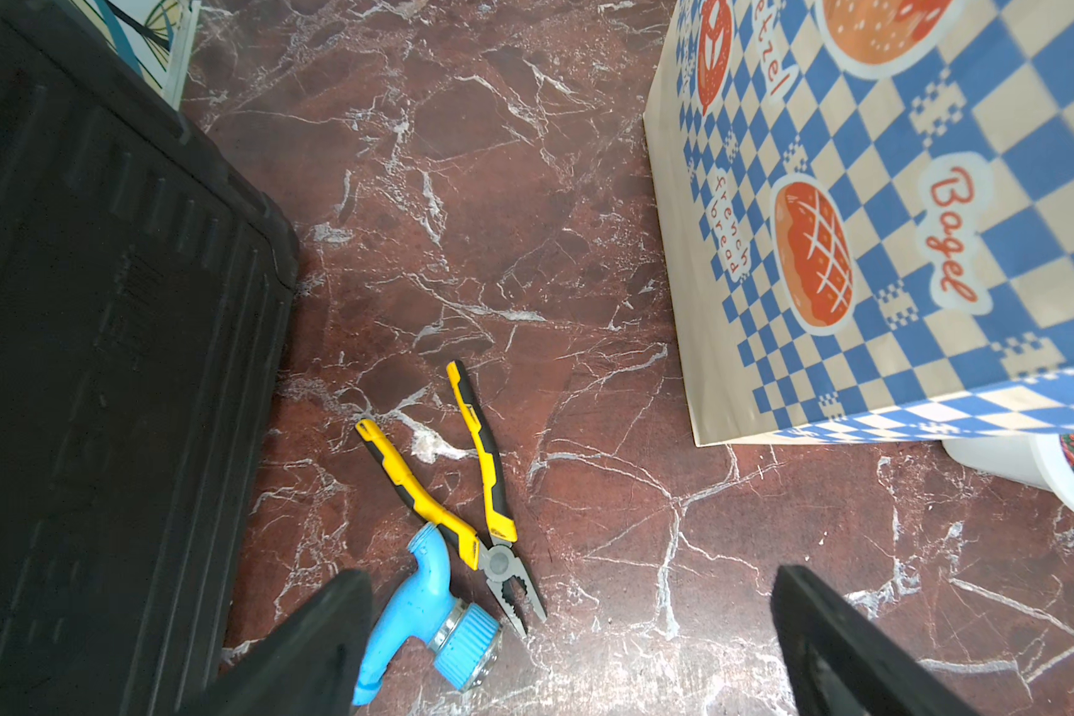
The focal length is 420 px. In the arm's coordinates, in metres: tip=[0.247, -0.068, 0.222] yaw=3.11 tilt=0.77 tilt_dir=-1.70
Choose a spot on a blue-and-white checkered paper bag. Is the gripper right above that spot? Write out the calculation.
Blue-and-white checkered paper bag: pixel (949, 197)
Spot straight below the gripper: (545, 517)
Offset right in the image ≈ 0.090 m
Offset up in the image ≈ 0.081 m
Image right, in the arm's axes = (cos(yaw), sin(yaw)) = (cos(3.11), sin(3.11)) = (-1.000, 0.032)
Image up, in the arm's axes = (-sin(yaw), cos(yaw)) = (-0.032, -1.000)
Move = offset right · image right + offset up · image up = 0.090 · (-1.000, 0.032) + 0.081 · (-0.032, -1.000) = (-0.093, -0.078) m
New position = tip + move = (0.247, -0.068) + (-0.093, -0.078) = (0.154, -0.146) m
Length of the move = √((-0.093)² + (-0.078)²) = 0.121 m
Lined up (within 0.02 m)? 0.121 ≥ 0.02, so no
